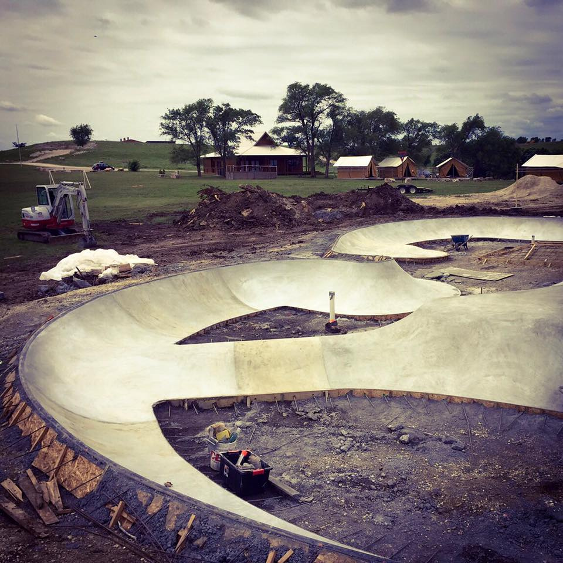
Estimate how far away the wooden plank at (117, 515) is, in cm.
587.7
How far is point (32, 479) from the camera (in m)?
6.727
